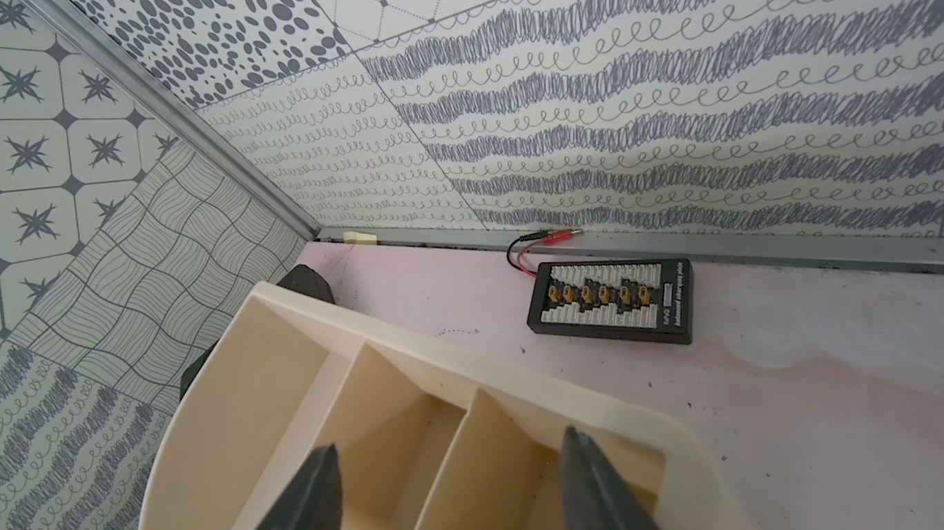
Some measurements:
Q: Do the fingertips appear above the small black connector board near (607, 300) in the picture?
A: No.
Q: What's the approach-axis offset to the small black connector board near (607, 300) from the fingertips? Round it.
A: 0.28 m.
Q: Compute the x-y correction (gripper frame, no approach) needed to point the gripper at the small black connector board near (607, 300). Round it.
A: Right by 0.14 m and down by 0.17 m.
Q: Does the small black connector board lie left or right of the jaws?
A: Right.
